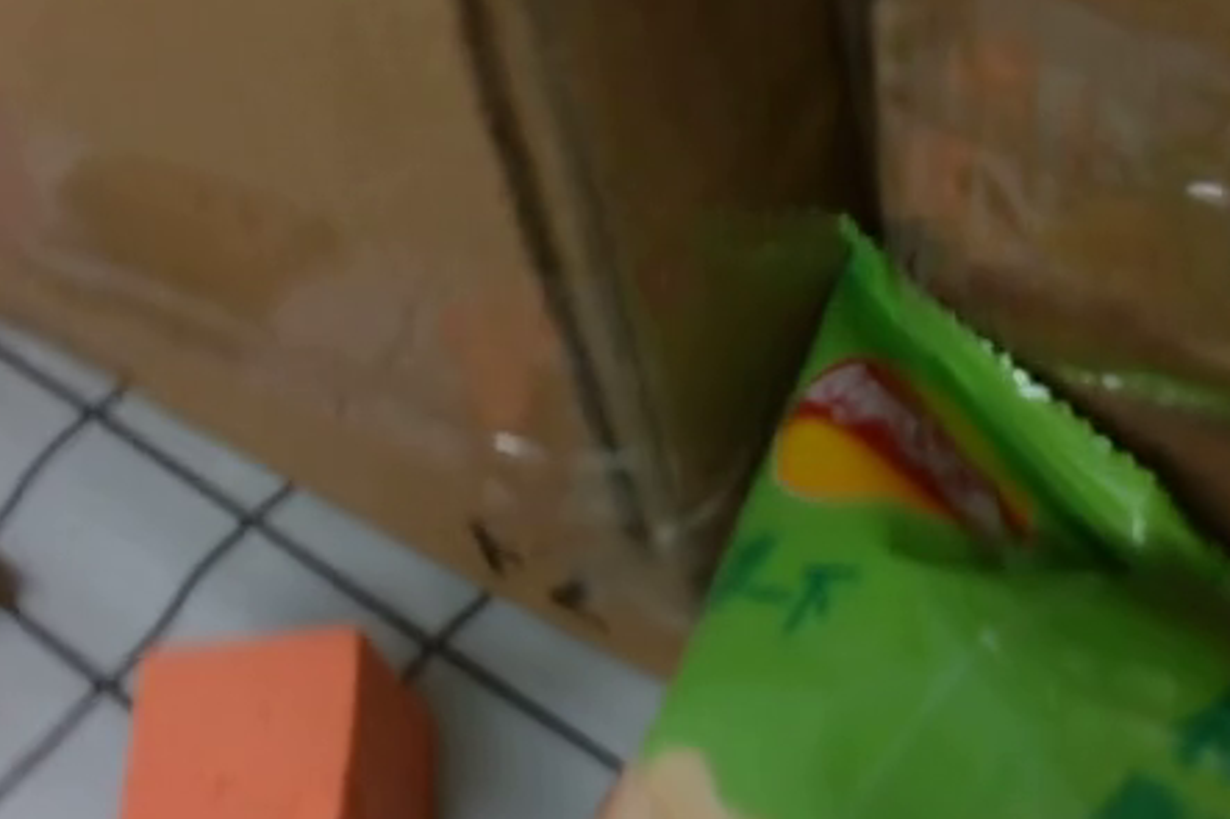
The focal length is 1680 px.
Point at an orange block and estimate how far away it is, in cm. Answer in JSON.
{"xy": [276, 784], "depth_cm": 24.2}
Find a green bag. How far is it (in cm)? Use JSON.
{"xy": [998, 817], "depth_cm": 16.7}
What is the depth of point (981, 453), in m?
0.187
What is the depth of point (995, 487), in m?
0.186
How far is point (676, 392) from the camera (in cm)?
19.3
